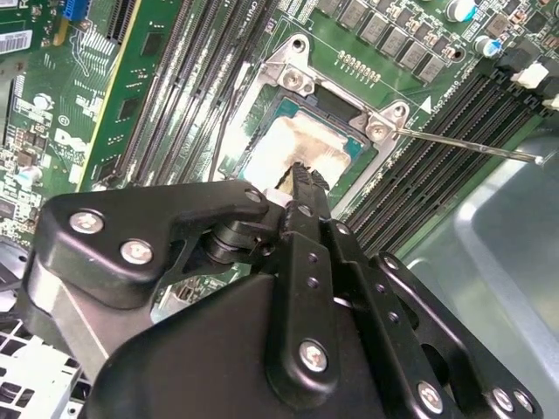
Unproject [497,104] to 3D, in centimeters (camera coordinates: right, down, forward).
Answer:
(10.1, -4.8, 15.8)

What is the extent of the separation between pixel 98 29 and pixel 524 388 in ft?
0.644

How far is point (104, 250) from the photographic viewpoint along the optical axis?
0.065 metres

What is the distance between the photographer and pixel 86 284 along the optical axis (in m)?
0.064

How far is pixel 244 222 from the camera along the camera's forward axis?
107mm

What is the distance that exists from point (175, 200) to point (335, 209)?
4.59 inches

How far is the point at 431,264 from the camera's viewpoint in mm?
192

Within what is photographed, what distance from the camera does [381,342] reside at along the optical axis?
3.02 inches

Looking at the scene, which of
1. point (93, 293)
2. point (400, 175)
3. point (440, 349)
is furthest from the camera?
point (400, 175)

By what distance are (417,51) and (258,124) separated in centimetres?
7.6

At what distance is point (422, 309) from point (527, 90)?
4.39 inches

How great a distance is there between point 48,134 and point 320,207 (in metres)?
0.144

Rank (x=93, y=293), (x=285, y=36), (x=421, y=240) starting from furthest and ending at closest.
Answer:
1. (x=421, y=240)
2. (x=285, y=36)
3. (x=93, y=293)

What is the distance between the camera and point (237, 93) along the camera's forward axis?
159mm

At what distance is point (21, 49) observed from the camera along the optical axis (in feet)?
0.401

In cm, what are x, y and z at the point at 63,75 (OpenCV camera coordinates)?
(-9.9, -6.1, 15.8)

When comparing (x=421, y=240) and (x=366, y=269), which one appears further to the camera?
(x=421, y=240)

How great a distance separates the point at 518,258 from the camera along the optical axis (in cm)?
15.0

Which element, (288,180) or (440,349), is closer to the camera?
(440,349)

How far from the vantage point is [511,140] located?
0.552ft

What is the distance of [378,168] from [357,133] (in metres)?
0.024

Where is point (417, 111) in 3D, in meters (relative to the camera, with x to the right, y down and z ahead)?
(0.066, -0.045, 0.162)
